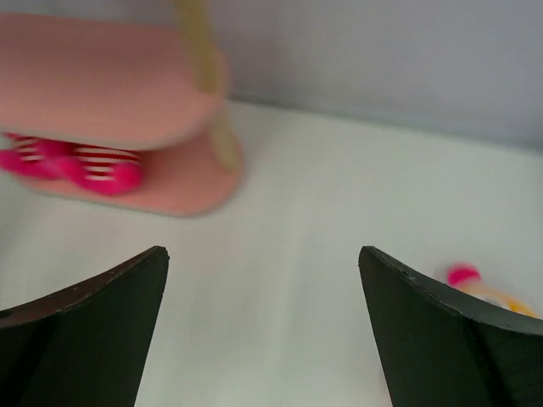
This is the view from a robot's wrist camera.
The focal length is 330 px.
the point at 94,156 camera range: 46.1 centimeters
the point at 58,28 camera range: 42.9 centimeters
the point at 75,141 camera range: 35.5 centimeters
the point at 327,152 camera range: 56.5 centimeters
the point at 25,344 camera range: 6.1 centimeters
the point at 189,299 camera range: 45.1 centimeters
